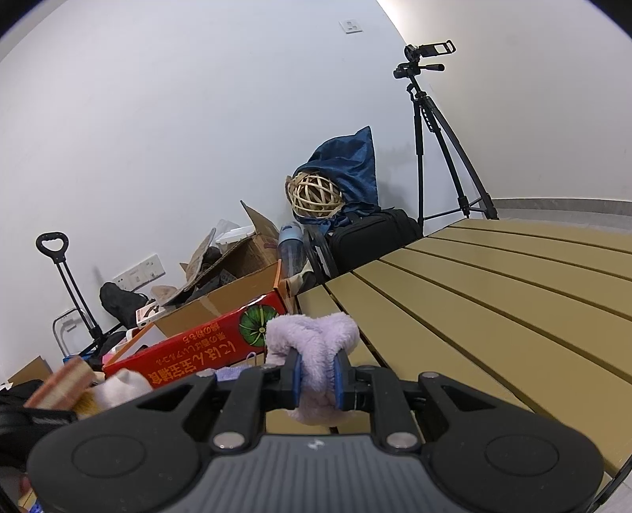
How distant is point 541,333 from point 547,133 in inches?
74.98

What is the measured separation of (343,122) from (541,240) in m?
0.96

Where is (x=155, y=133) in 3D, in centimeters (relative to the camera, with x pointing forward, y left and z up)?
(100.4, 65.3, 52.1)

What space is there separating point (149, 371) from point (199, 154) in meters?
0.91

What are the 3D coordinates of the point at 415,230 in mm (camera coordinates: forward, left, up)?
(787, -277, 76)

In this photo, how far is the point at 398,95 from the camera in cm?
111.3

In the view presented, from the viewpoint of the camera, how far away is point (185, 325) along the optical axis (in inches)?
22.43

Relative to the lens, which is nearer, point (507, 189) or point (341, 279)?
point (341, 279)

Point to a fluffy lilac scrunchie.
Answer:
[312, 338]

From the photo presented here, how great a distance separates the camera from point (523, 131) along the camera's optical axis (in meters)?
1.48

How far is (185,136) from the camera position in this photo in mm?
1024

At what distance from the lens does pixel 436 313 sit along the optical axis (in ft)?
0.91

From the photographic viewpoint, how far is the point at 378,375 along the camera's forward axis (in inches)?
3.42

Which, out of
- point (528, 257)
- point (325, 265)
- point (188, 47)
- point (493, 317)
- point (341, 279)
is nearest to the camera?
point (493, 317)

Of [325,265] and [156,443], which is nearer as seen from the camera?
[156,443]

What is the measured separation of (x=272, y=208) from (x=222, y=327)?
797mm

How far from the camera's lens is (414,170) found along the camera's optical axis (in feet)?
3.81

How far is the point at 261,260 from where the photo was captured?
0.72 m

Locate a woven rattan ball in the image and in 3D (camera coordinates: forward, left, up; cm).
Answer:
(314, 195), at (95.2, 0.7, 20.1)
